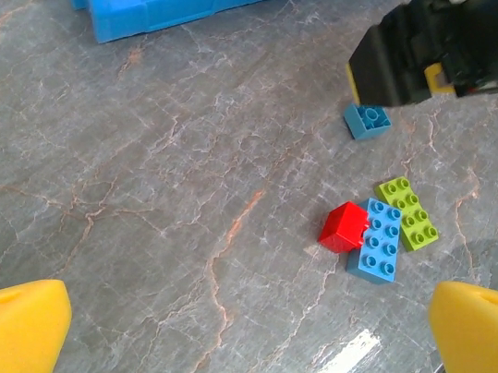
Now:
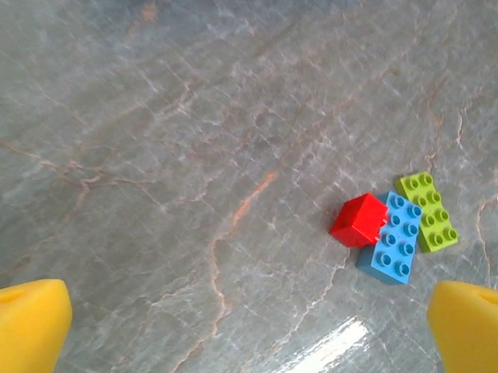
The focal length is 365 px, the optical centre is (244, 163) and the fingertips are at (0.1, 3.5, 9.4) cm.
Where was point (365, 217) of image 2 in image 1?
[348, 223]
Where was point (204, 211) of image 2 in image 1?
[200, 233]
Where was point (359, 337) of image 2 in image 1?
[355, 336]
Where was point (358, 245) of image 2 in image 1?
[345, 250]
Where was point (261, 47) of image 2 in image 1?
[240, 77]
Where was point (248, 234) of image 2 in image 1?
[242, 250]
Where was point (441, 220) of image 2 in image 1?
[420, 219]
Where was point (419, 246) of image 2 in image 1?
[402, 246]
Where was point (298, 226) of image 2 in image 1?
[289, 238]
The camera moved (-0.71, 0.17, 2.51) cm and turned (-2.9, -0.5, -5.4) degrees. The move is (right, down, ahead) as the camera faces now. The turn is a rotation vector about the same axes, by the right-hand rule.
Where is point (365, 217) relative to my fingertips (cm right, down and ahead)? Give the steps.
Match in image 1: (348, 223)
Lens distortion: small
With the camera's turn undone = (348, 223) rotated by (2.9, 0.5, 5.4) degrees = (345, 214)
Shift in x = 345 - 365 = -20 px
Pixels from centre = 345 - 244 = 101 px
Depth = (focal length * move right - pixels from centre * move ahead) / shift = (365 * (-0.71) - 101 * 2.51) / (-20) = (-259.15 - 253.51) / (-20) = -512.66 / (-20) = 25.6 cm
Right of the camera = (x - centre x) * depth / focal length = (365 - 244) * 25.6 / 365 = 8.5 cm
Down from the camera = (y - centre y) * depth / focal length = (217 - 163) * 25.6 / 365 = 3.8 cm
From the fingertips = (right, down, depth) - fingertips = (8.5, 3.8, 25.6) - (0.1, 3.5, 9.4) = (8.4, 0.3, 16.2) cm
Between the fingers? no
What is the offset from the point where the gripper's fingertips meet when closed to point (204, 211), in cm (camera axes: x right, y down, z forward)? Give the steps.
Match in image 1: (200, 233)
Lens distortion: small
With the camera's turn undone = (200, 233) rotated by (2.9, 0.5, 5.4) degrees = (198, 210)
Shift in x = 198 - 204 = -6 px, too small to triangulate
Depth by eye ≈ 25.6 cm
Right of the camera = (x - centre x) * depth / focal length = (204 - 244) * 25.6 / 365 = -2.8 cm
Down from the camera = (y - centre y) * depth / focal length = (211 - 163) * 25.6 / 365 = 3.4 cm
From the fingertips = (right, down, depth) - fingertips = (-2.8, 3.4, 25.6) - (0.1, 3.5, 9.4) = (-2.9, -0.1, 16.2) cm
Between the fingers? no
